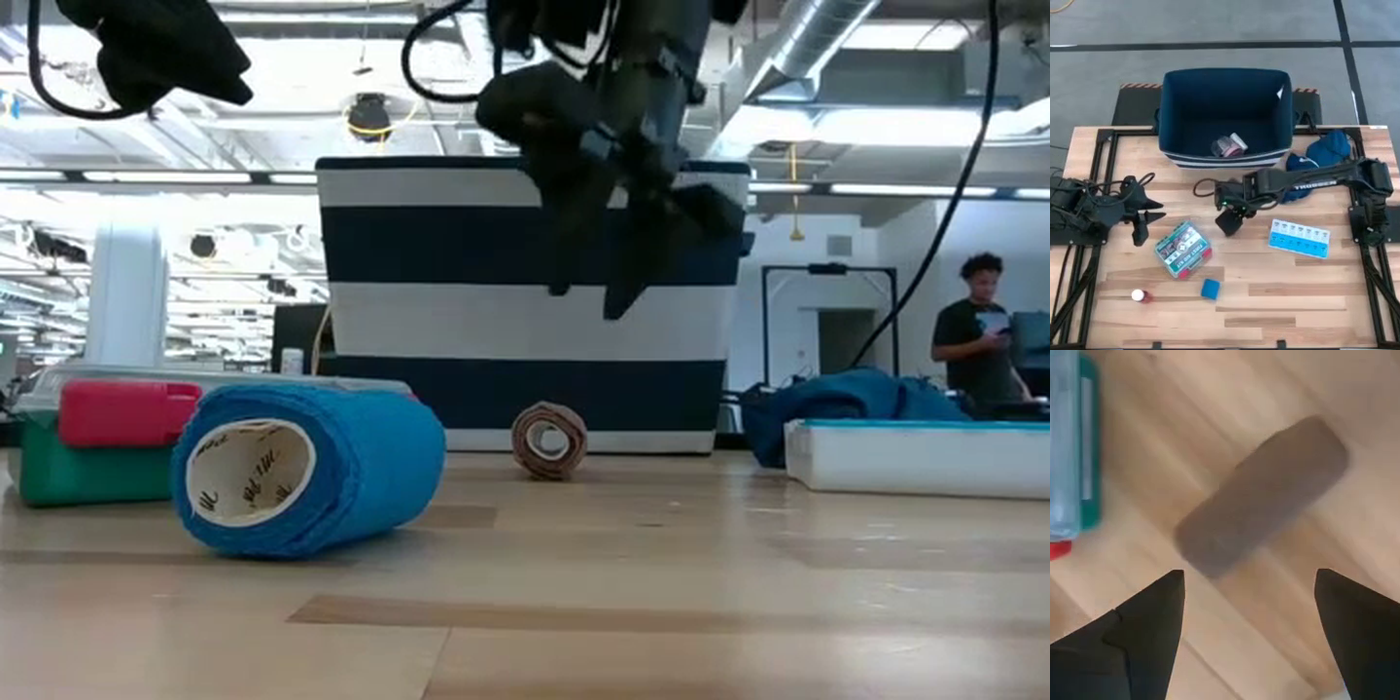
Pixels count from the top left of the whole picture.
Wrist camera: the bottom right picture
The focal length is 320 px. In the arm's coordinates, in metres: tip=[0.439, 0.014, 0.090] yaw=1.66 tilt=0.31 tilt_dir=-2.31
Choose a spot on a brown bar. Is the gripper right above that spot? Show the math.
Brown bar: pixel (1263, 496)
Where the gripper would land: (1268, 536)
Offset right in the picture ≈ -0.003 m
Offset up in the picture ≈ 0.025 m
Picture right, in the arm's axes = (cos(yaw), sin(yaw)) = (cos(1.66), sin(1.66)) = (-0.089, 0.996)
Picture up, in the arm's axes = (-sin(yaw), cos(yaw)) = (-0.996, -0.089)
Move = offset right × picture right + offset up × picture up = -0.003 × (-0.089, 0.996) + 0.025 × (-0.996, -0.089) = (-0.025, -0.005) m
Goal = tip + move = (0.439, 0.014) + (-0.025, -0.005) = (0.414, 0.009) m
Length of the move = √((-0.025)² + (-0.005)²) = 0.025 m
Lined up (within 0.02 m)? 0.025 ≥ 0.02, so no
